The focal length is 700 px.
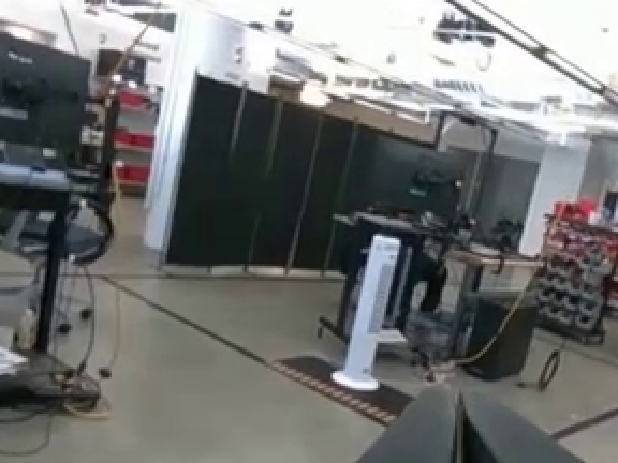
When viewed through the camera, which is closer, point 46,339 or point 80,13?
point 46,339

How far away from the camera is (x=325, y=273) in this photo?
625.3 cm

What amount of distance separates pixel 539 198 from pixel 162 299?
2975 millimetres

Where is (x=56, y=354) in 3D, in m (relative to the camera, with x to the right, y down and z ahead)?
(-1.268, 0.633, 3.648)

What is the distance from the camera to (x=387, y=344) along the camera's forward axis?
4.544 metres

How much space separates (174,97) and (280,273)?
166.9cm

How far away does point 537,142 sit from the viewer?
534.1 centimetres

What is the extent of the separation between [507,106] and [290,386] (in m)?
2.938

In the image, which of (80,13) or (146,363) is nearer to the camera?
(146,363)

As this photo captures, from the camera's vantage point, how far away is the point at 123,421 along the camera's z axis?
3051 millimetres

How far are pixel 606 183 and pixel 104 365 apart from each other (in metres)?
3.864

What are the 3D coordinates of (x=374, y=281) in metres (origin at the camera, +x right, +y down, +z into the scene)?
(0.372, 0.284, 3.864)

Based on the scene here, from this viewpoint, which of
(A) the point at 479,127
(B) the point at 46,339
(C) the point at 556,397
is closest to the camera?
(B) the point at 46,339

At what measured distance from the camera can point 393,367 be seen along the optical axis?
14.263 feet

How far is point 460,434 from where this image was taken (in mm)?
87

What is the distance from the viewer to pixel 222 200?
224.24 inches

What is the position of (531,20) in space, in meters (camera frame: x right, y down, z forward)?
(1.473, -1.395, 4.577)

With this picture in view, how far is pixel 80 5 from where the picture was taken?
5465mm

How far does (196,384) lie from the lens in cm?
358.8

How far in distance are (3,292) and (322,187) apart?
2.849 m

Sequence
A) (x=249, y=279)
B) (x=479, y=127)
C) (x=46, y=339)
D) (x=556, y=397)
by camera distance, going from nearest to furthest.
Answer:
1. (x=46, y=339)
2. (x=556, y=397)
3. (x=479, y=127)
4. (x=249, y=279)

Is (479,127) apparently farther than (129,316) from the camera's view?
Yes

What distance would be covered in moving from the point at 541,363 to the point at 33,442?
11.001 feet
